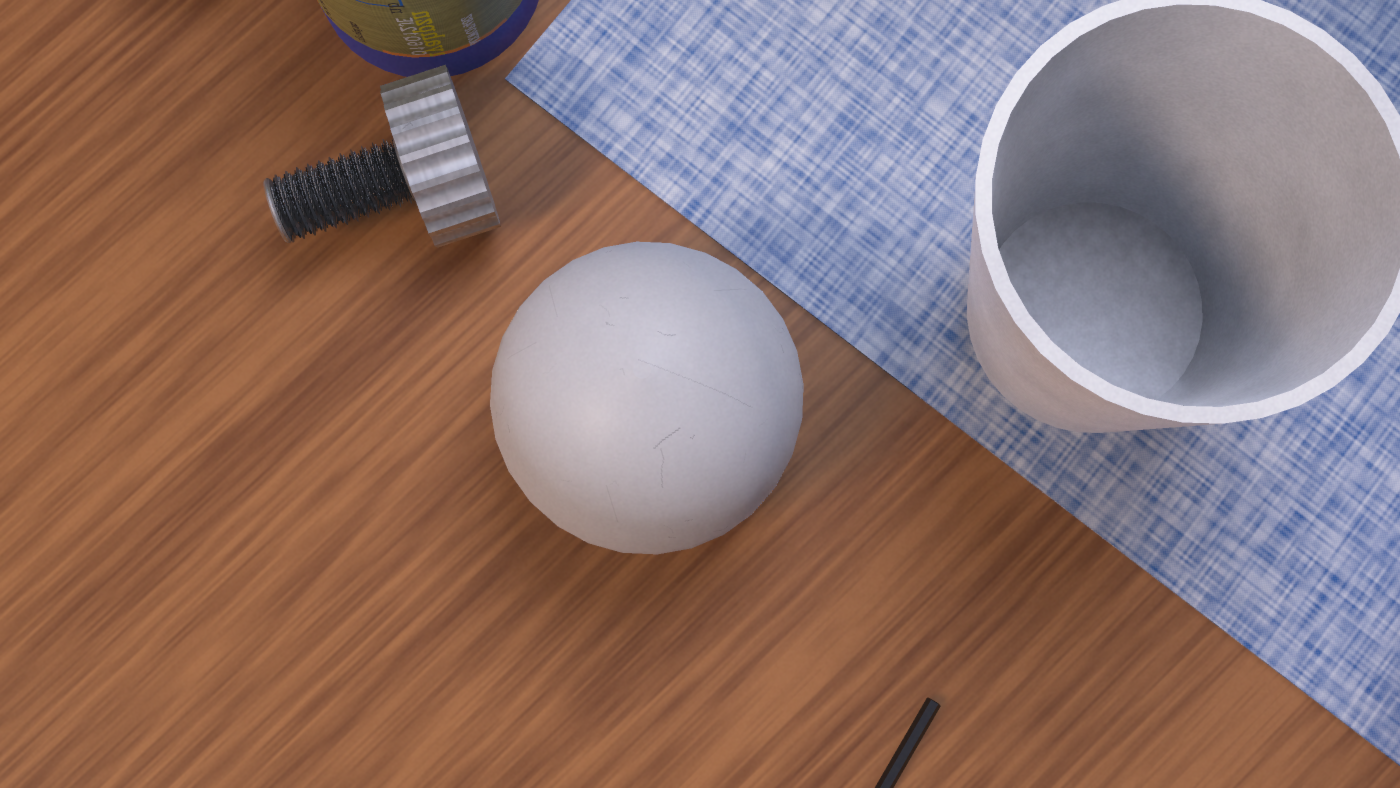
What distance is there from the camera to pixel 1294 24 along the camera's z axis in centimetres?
33.4

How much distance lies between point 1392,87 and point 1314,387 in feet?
0.467

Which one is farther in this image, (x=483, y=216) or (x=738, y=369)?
(x=483, y=216)

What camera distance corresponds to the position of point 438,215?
0.400 m

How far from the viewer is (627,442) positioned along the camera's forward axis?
0.356 m

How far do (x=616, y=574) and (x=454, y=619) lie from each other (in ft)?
0.126

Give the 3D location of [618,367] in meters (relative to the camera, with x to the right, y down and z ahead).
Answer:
(-0.016, -0.005, 0.355)

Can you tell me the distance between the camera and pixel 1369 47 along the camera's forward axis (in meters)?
0.434

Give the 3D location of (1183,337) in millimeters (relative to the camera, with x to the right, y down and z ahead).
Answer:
(112, -13, 419)

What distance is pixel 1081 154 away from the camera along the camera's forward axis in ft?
1.300

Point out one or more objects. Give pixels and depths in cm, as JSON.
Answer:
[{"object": "bolt", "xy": [388, 175], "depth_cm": 40.5}, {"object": "cup", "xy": [1183, 219], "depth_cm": 41.3}]

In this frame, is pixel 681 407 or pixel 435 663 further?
pixel 435 663

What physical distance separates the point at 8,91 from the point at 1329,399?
321mm

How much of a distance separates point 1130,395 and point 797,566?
114 mm

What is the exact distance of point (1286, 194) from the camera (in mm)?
372

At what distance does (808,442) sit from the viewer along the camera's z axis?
0.420 metres

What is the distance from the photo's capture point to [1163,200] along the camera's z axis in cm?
41.2

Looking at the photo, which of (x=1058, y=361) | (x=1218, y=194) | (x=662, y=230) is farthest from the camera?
(x=662, y=230)
